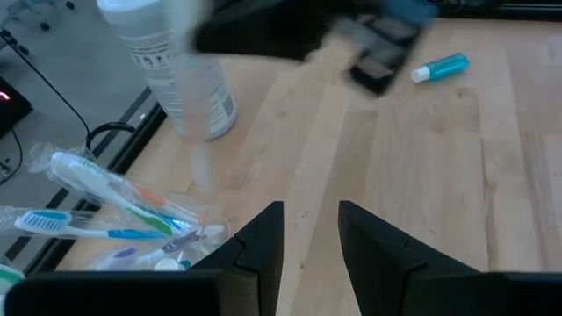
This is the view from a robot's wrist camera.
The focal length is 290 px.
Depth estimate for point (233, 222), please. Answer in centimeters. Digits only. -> 36.0
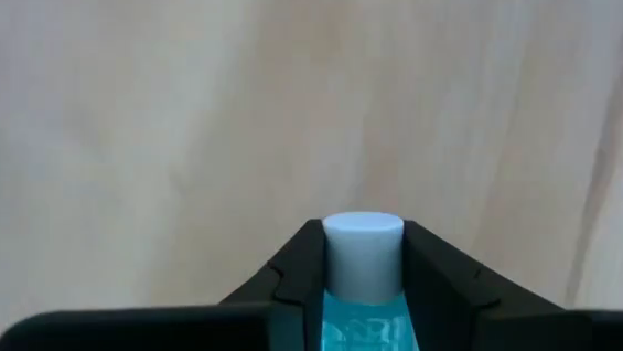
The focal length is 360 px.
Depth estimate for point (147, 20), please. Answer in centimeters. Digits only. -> 16.1
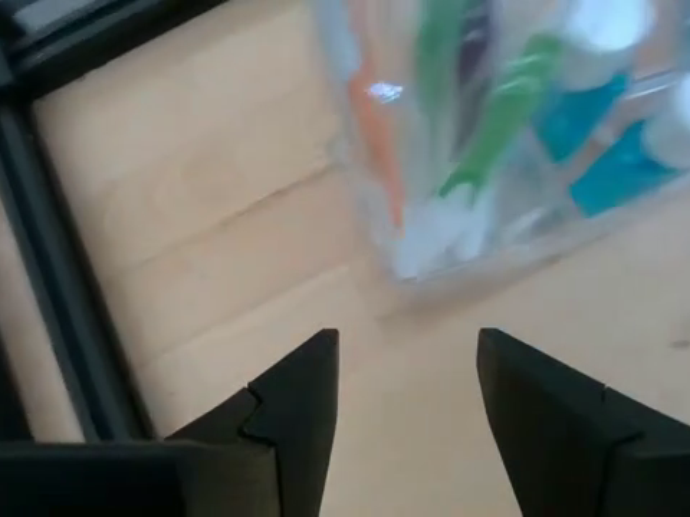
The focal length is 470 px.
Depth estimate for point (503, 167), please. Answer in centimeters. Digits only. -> 21.8
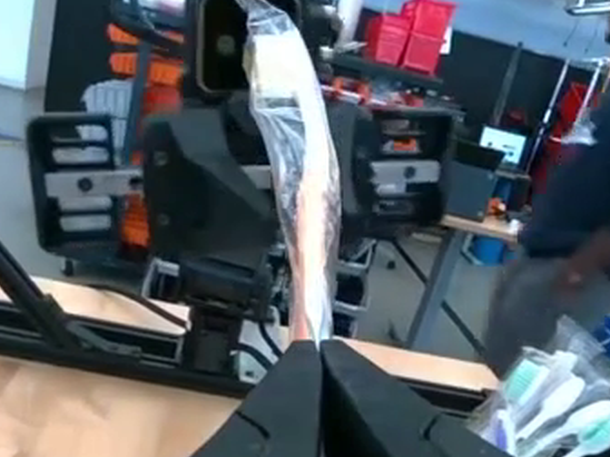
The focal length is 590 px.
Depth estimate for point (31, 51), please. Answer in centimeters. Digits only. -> 462.5
